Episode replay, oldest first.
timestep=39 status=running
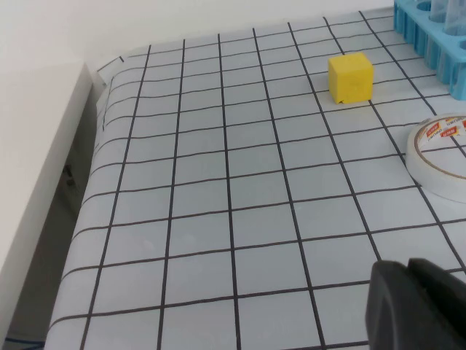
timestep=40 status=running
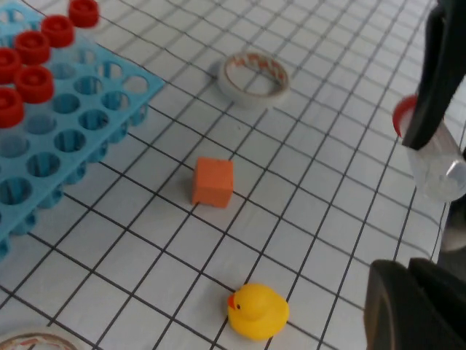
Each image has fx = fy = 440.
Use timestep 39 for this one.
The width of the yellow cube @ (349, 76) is 4.4 centimeters.
